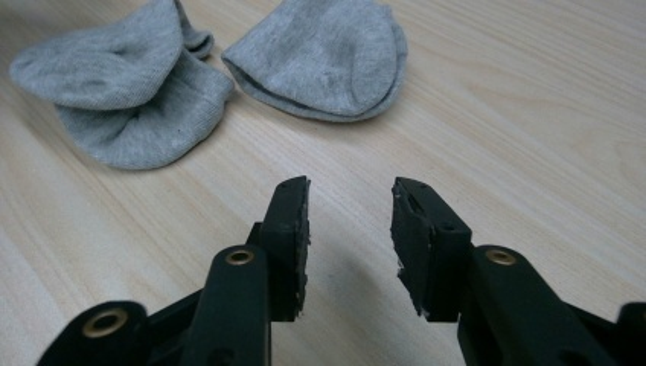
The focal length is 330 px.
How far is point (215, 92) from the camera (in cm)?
15.6
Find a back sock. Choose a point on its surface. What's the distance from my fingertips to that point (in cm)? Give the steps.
Where the fingertips would meet: at (348, 202), depth ≈ 11.2 cm
Back sock: at (320, 52), depth ≈ 16.9 cm
Forward = object depth - fingertip depth = 16.9 - 11.2 = 5.7 cm
Right of the fingertips ≈ -1.0 cm
Down from the fingertips ≈ -7.3 cm
Total distance = sqrt(forward^2 + right^2 + down^2) = sqrt(5.7^2 + (-1.0)^2 + (-7.3)^2) = 9.3 cm
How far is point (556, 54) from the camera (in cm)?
19.7
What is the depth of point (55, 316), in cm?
11.4
